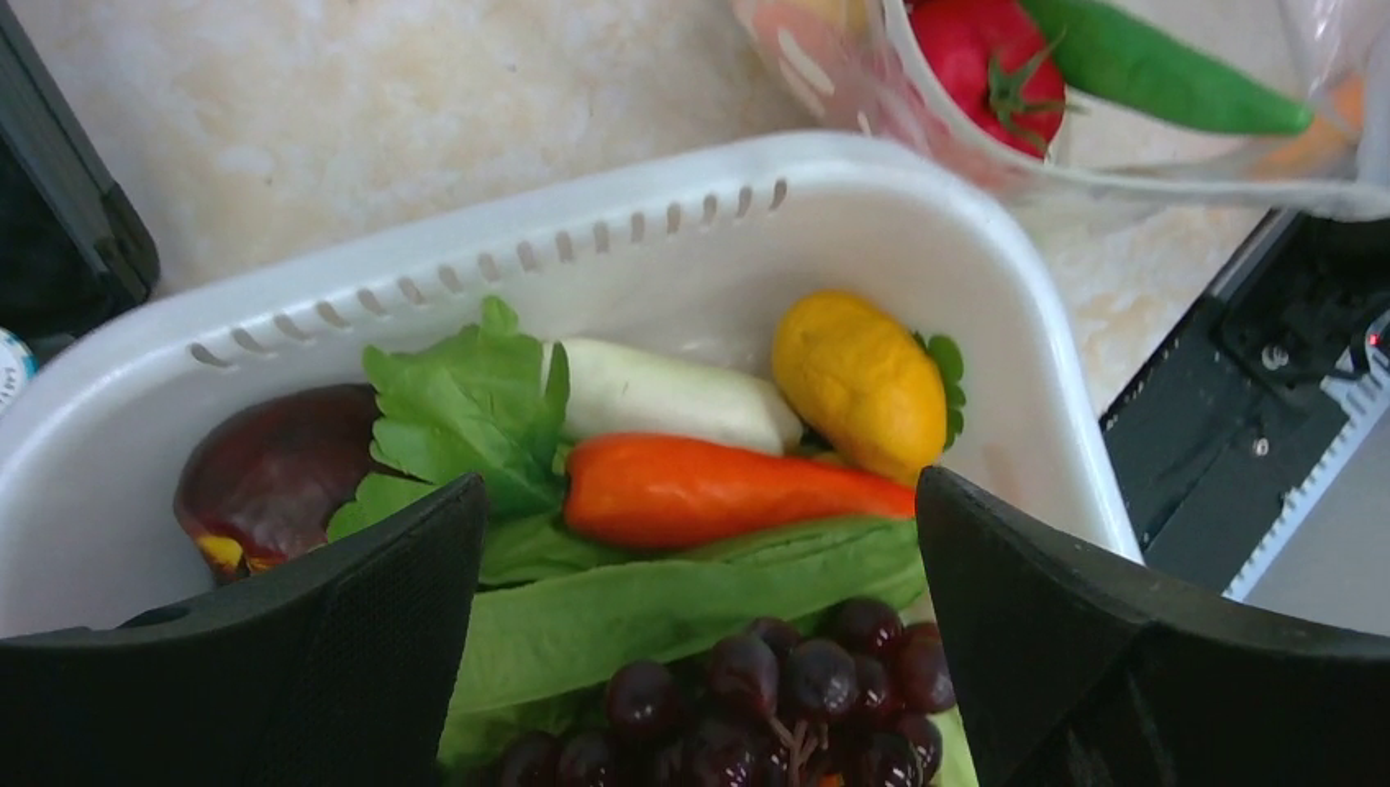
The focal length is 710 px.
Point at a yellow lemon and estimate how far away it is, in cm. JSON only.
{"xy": [856, 376], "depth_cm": 27.4}
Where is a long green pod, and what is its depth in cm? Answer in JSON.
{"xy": [1126, 64], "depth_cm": 25.6}
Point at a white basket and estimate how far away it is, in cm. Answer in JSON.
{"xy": [658, 254], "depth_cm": 24.2}
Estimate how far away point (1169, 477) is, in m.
0.399
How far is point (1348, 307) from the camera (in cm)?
41.1
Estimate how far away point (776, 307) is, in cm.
32.2
